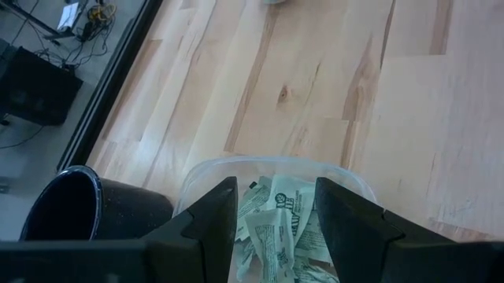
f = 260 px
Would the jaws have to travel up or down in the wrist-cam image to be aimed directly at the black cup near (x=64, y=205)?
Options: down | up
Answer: down
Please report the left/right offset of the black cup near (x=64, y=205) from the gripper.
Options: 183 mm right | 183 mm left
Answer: 183 mm left
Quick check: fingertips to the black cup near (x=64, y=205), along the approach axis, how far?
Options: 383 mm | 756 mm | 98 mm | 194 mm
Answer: 98 mm
